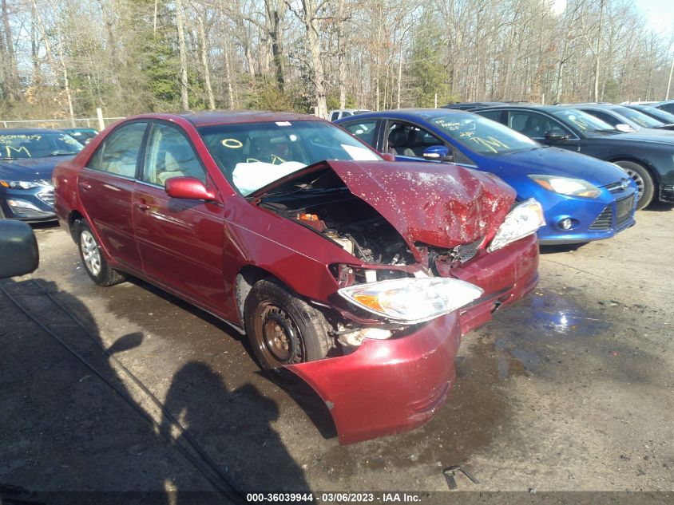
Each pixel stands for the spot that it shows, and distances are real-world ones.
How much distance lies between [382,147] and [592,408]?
13.7ft

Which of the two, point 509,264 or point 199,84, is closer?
point 509,264

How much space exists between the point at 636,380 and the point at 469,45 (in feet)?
129

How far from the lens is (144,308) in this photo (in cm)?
433

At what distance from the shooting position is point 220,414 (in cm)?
276

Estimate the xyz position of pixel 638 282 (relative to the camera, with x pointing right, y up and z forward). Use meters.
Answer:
(2.86, -0.29, 4.49)

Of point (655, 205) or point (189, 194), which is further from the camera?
point (655, 205)

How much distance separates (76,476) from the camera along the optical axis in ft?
7.57

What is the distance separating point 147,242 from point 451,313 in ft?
8.04

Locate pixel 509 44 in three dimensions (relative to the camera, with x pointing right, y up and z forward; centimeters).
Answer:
(1364, 1652, 3758)

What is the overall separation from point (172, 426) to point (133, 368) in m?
0.82

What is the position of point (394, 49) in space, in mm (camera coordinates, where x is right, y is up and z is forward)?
(3599, 12618, 29498)

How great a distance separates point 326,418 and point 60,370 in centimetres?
196

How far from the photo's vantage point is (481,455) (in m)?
2.38

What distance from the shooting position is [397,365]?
86.3 inches

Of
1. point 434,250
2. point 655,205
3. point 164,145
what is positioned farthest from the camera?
point 655,205

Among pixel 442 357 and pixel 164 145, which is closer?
pixel 442 357

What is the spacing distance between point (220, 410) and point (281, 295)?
79 cm

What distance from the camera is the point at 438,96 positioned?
3462 cm

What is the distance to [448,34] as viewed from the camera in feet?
119

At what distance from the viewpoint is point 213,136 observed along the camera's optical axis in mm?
3440

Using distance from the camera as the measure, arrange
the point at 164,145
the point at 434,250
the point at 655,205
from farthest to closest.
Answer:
the point at 655,205 > the point at 164,145 > the point at 434,250

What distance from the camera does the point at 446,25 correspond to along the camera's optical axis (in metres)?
35.8
